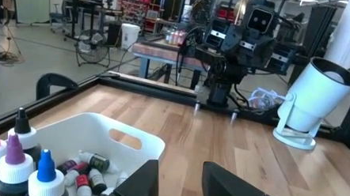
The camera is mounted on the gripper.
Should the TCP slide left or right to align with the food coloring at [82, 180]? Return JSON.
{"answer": "left"}
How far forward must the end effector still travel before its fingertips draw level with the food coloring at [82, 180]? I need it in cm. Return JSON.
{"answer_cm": 19.7}
